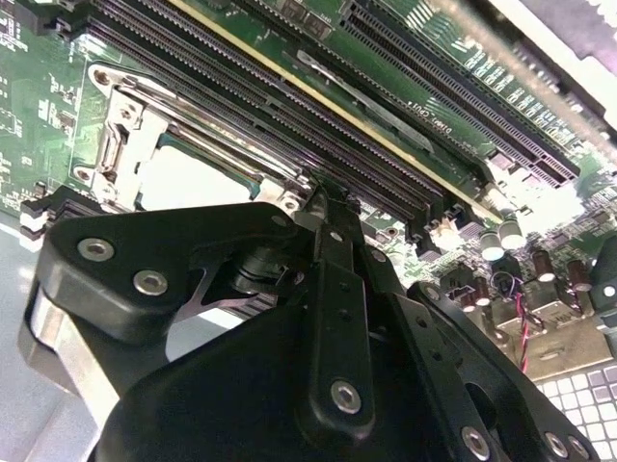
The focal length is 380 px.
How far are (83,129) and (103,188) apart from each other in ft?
0.087

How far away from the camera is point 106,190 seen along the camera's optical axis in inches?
6.63

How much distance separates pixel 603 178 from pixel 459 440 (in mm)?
116

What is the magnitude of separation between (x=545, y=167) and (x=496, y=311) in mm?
85

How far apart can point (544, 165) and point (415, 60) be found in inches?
2.22

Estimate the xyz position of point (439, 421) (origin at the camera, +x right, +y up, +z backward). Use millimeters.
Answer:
(23, -33, -65)

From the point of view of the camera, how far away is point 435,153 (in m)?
0.119

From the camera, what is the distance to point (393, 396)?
0.075 meters

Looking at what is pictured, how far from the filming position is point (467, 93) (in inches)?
4.23

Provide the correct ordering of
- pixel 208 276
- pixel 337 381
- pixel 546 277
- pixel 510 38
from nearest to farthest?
1. pixel 510 38
2. pixel 337 381
3. pixel 208 276
4. pixel 546 277

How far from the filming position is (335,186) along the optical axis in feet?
0.487

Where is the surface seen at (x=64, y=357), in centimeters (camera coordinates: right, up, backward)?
(-4.4, -2.4, -6.9)

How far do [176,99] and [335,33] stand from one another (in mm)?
60

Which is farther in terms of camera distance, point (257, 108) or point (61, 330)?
point (257, 108)

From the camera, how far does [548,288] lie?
0.163 meters

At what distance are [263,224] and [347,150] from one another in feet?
0.149

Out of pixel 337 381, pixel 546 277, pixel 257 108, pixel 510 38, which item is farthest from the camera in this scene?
pixel 546 277

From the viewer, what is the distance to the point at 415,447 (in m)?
0.066

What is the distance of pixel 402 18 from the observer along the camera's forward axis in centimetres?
10.5

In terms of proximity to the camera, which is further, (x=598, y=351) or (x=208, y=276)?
(x=598, y=351)

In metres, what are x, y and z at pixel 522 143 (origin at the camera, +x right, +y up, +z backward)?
(0.067, 0.027, -0.119)

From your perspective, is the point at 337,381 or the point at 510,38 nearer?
the point at 510,38

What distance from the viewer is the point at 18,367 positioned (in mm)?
179
